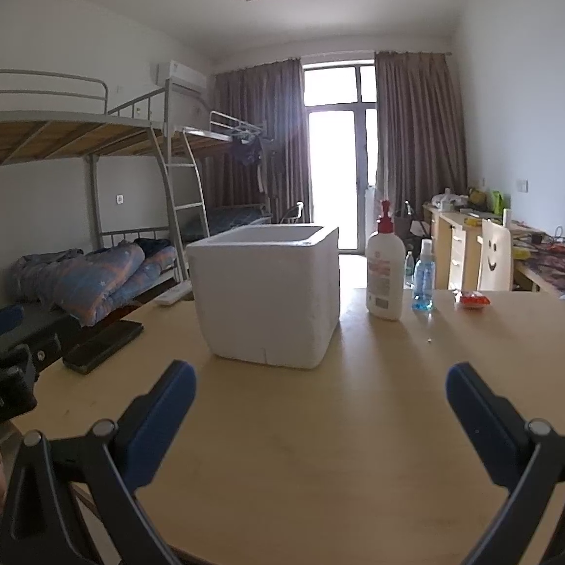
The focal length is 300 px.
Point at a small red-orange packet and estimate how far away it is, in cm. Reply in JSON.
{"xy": [472, 301], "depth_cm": 50.6}
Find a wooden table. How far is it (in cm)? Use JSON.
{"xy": [343, 434], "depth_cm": 26.2}
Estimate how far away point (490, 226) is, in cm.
101.3
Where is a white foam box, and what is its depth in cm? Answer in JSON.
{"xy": [269, 294], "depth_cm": 34.5}
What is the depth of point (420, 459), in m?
0.221
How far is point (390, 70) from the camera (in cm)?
300.2
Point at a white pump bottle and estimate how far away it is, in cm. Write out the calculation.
Pixel: (385, 270)
Edge pixels: (385, 199), (385, 319)
Span in the image = 319 - 199 = 120 px
Physical span ≈ 19.8 cm
Distance = focal length * physical span / span in the image = 300 * 19.8 / 120 = 49.5 cm
